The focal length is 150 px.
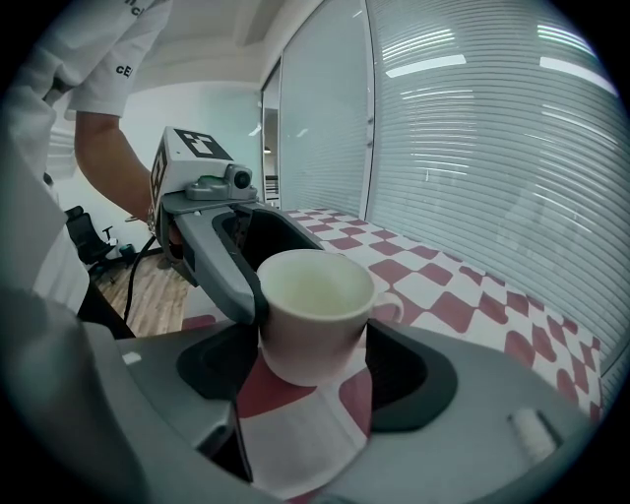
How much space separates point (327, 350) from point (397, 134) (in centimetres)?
63.6

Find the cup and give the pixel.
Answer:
(313, 316)

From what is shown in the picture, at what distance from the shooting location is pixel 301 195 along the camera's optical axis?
1.077 meters

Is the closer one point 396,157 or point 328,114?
point 396,157

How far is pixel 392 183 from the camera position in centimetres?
48.4

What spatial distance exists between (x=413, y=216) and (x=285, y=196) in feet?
3.794

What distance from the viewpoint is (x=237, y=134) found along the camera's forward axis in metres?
1.717

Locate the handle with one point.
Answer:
(396, 301)

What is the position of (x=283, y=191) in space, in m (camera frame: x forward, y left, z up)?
(1.368, 0.278, 0.555)

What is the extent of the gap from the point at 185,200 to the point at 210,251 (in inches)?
2.48

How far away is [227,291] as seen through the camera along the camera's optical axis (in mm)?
76

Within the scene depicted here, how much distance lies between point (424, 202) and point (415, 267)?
26.1 centimetres

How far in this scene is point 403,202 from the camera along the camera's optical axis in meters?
0.466

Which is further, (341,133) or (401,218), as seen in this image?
(341,133)

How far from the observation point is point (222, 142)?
1.683 m

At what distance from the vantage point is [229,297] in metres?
0.076

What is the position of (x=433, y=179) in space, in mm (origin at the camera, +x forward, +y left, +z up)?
(357, -367, 212)

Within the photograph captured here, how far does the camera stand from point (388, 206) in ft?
1.706

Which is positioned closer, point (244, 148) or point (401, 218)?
point (401, 218)
